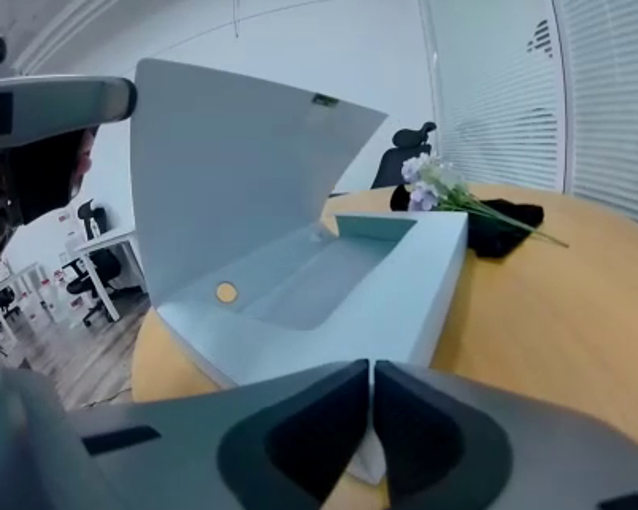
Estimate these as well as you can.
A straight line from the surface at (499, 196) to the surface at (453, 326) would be 540mm long.
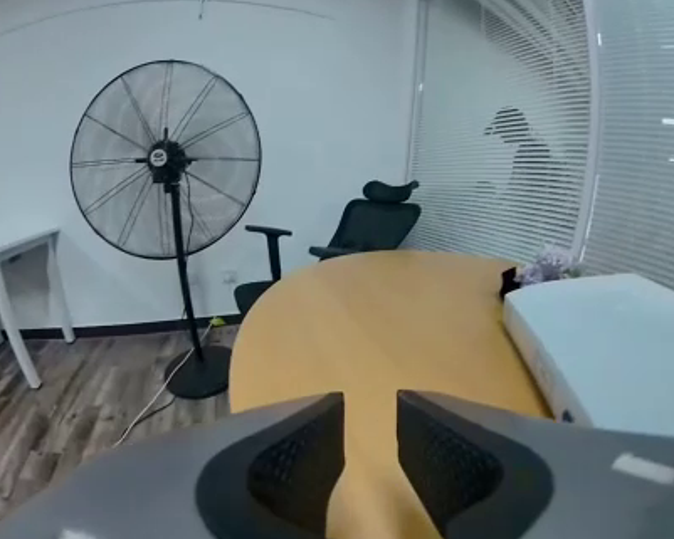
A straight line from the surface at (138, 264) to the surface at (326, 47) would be 1782mm long.
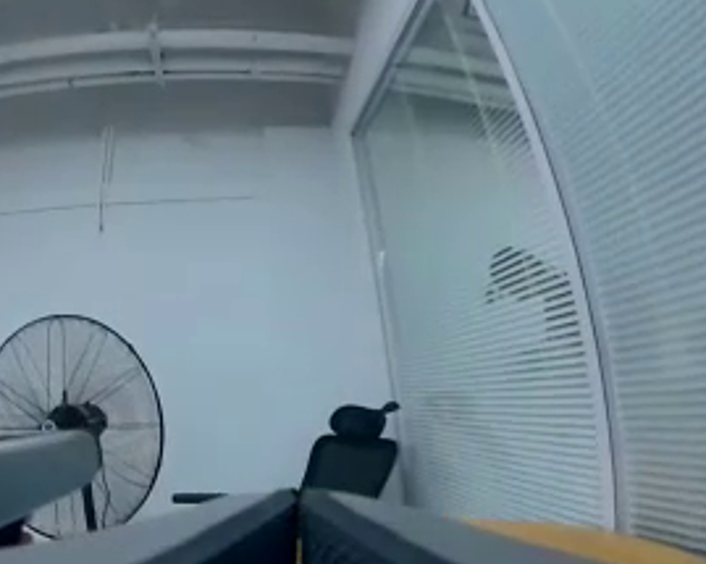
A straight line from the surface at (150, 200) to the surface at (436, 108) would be 1487mm long.
